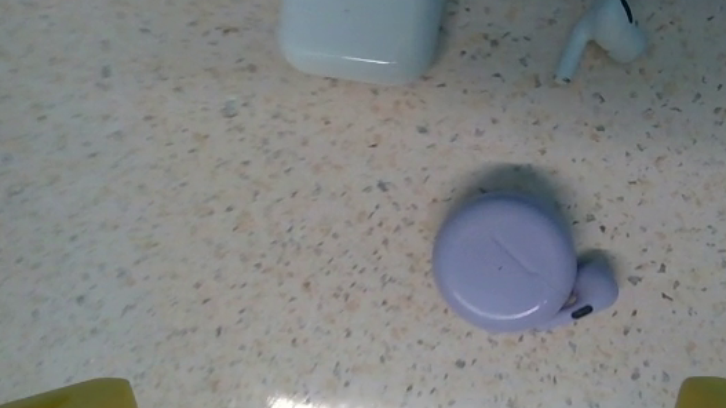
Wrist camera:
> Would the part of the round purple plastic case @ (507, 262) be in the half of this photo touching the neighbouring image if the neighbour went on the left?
no
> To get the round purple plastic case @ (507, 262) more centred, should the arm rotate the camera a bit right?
yes
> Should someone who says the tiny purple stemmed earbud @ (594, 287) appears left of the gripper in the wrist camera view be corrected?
yes
